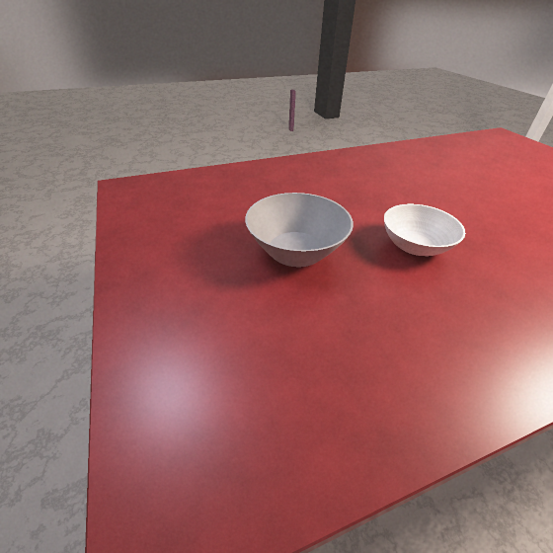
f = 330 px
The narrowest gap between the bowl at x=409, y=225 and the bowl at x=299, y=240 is 6.5 cm.
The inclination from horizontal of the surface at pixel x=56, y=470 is 0°.
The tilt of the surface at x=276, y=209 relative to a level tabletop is 59°.
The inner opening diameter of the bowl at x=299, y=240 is 16.8 cm.
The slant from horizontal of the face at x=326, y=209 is 62°.
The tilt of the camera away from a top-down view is 48°.
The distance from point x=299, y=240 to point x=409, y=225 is 21.2 cm.
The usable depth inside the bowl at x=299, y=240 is 5.9 cm.
